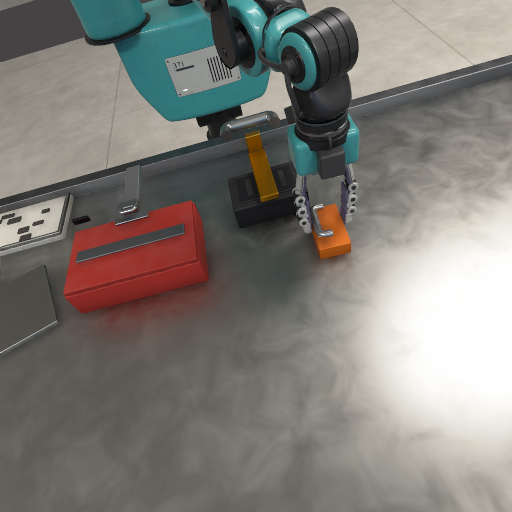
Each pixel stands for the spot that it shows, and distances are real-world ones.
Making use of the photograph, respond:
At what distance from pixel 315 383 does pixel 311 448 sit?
0.248 feet

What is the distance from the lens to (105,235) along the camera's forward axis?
65.1 cm

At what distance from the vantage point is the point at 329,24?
37.7 centimetres

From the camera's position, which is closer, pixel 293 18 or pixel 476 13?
pixel 293 18

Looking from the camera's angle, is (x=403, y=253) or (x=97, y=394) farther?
(x=403, y=253)

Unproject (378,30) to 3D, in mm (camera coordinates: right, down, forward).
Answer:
(927, -1707, 2881)

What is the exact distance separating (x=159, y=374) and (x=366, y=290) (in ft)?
1.042

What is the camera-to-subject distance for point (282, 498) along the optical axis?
41.3 centimetres

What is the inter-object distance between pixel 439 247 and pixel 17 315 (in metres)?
0.693

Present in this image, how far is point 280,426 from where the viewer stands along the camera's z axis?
0.459 m

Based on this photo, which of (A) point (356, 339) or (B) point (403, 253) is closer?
(A) point (356, 339)

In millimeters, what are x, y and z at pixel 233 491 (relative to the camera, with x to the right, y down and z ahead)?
(-25, 264, 427)

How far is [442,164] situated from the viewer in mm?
676

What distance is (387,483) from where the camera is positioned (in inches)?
15.85

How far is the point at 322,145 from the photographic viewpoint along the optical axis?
1.513 ft

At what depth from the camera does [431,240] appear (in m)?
0.581

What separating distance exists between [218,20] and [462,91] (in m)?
0.606

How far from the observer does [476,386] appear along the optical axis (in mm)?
443

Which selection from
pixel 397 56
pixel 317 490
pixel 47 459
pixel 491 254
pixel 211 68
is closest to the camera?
pixel 317 490

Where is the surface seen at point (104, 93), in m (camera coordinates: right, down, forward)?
(-1.260, -1.352, 3.167)

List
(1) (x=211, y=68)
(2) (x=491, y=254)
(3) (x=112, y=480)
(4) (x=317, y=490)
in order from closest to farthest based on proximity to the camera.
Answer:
(4) (x=317, y=490)
(3) (x=112, y=480)
(2) (x=491, y=254)
(1) (x=211, y=68)

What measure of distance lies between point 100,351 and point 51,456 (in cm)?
14.5
